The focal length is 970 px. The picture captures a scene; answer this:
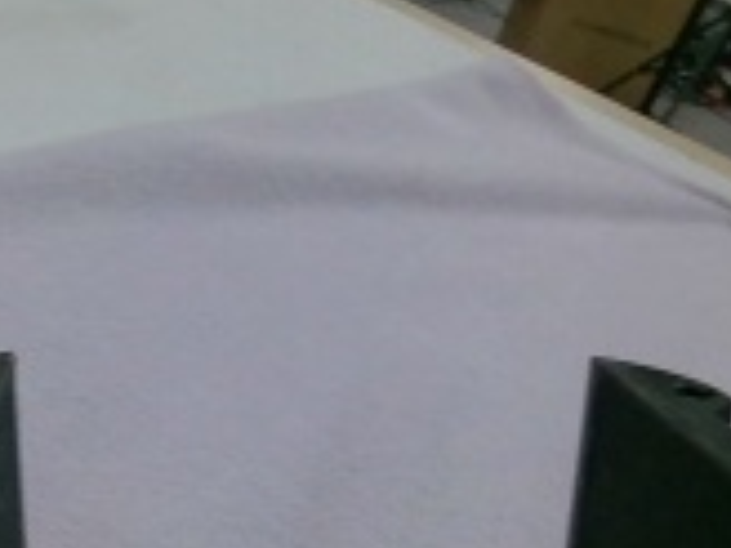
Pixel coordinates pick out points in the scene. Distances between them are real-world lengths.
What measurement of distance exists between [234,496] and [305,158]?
0.176 metres

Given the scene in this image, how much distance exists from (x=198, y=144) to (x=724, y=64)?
301.5cm

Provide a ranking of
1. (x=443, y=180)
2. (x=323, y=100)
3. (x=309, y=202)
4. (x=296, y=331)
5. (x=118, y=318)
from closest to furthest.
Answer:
(x=118, y=318), (x=296, y=331), (x=309, y=202), (x=443, y=180), (x=323, y=100)

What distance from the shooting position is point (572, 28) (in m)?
2.810

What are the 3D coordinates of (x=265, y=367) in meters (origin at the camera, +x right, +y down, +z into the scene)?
(-0.024, 0.023, 0.231)

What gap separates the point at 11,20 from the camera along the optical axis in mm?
369

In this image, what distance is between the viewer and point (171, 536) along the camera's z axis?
17.5 centimetres

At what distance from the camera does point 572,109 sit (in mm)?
499

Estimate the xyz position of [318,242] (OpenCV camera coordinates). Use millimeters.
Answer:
(-15, -9, 294)

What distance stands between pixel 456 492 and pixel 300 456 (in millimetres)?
36

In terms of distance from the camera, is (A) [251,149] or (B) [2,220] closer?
(B) [2,220]

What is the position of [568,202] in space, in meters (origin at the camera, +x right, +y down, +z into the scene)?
(0.074, -0.026, 0.387)

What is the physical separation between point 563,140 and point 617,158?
25 mm

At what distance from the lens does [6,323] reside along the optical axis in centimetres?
21.2

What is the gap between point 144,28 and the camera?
40.8cm

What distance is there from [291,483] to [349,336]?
0.063 m

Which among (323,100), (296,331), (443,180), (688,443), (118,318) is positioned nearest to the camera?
(688,443)

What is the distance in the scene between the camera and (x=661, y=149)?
0.484m

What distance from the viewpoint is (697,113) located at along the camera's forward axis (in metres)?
3.033

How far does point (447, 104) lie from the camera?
17.34 inches

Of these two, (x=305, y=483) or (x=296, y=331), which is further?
(x=296, y=331)

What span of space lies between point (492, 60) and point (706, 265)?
19.5 centimetres
